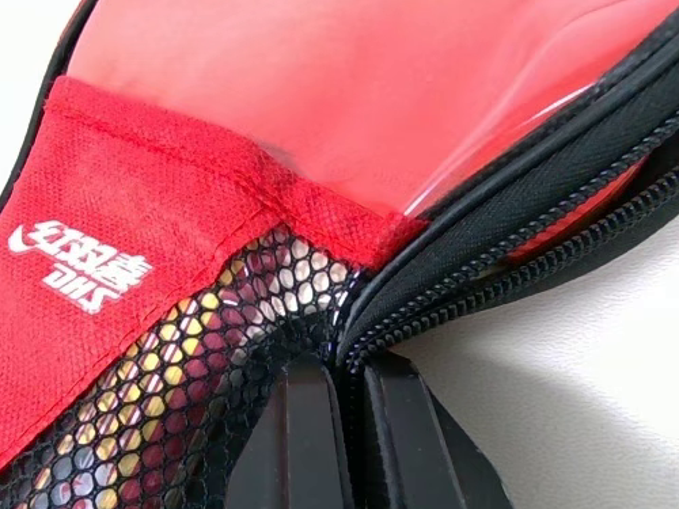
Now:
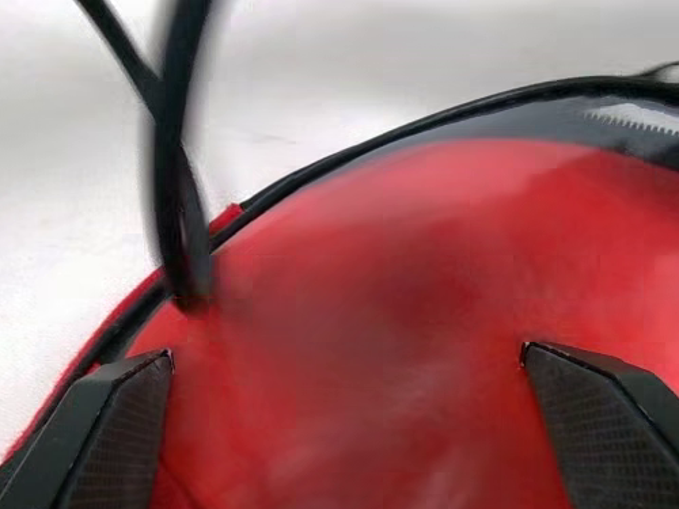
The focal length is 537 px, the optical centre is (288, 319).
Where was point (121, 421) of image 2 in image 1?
on the gripper
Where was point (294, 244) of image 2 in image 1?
out of view
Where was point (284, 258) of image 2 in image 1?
out of view
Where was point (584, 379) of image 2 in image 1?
on the gripper
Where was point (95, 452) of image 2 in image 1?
on the gripper
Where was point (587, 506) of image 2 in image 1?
on the gripper
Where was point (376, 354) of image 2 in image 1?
out of view
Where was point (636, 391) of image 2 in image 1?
on the gripper
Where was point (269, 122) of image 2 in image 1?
out of view
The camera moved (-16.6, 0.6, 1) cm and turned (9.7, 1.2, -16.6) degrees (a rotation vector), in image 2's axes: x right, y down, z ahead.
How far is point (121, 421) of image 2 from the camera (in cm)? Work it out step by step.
Match in image 1: it moves with the camera, so can't triangulate
Depth by eye ≈ 7.5 cm
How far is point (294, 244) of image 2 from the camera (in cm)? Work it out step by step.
Match in image 1: out of view, so can't triangulate
Depth by eye ≈ 11.6 cm
